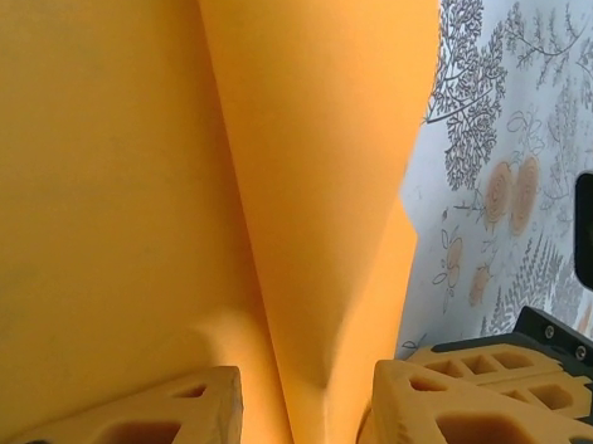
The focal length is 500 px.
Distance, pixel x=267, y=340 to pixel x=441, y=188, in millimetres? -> About 84 millimetres, straight-line.
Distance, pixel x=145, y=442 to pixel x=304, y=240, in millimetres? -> About 42 millimetres, straight-line.
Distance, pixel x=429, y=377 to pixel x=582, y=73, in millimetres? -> About 265 millimetres, straight-line.
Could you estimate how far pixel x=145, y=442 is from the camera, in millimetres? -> Looks like 75 millimetres.
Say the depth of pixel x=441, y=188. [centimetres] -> I'd estimate 16.0 centimetres.
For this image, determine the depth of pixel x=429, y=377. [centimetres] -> Approximately 8.3 centimetres.
